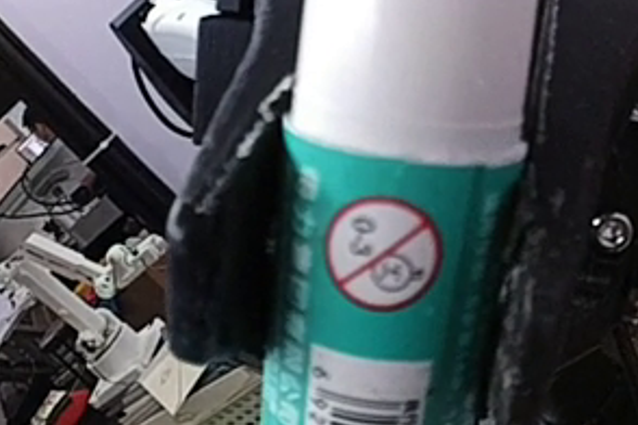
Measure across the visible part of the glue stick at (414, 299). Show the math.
Physical span: about 2.0 cm
Edges: (280, 280), (490, 311)
Span in pixels = sqrt((490 - 280)^2 + (311 - 280)^2) = 212 px
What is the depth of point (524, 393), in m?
0.065
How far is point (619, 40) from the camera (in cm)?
8.7
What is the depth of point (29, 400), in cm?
332.6
